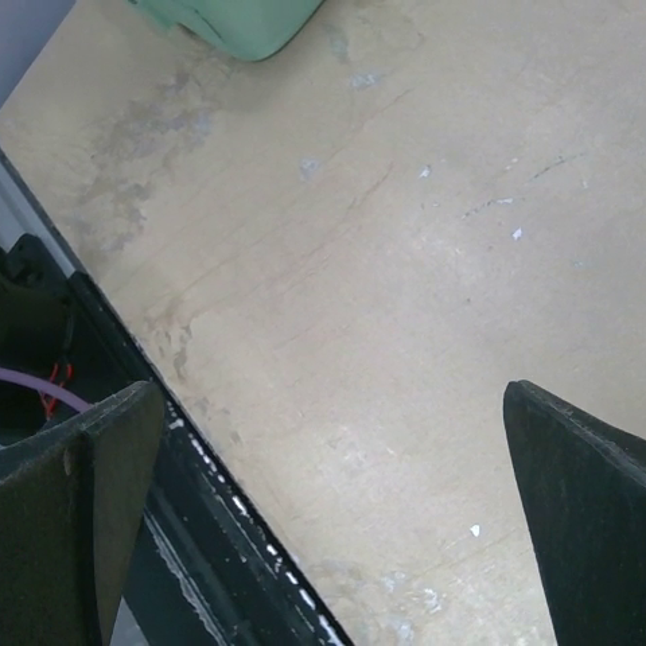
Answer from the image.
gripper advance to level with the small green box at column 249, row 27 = 33.4 cm
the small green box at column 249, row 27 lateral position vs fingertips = 5.9 cm left
